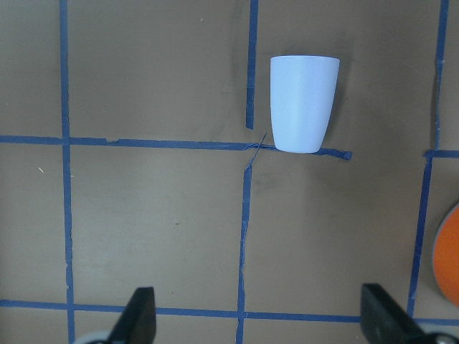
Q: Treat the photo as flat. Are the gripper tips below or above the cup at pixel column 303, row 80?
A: below
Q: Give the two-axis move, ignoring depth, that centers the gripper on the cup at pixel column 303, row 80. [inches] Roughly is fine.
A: 3 right; 5 up
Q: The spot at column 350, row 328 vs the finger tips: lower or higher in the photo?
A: lower
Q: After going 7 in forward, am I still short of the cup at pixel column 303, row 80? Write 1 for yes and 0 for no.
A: 1
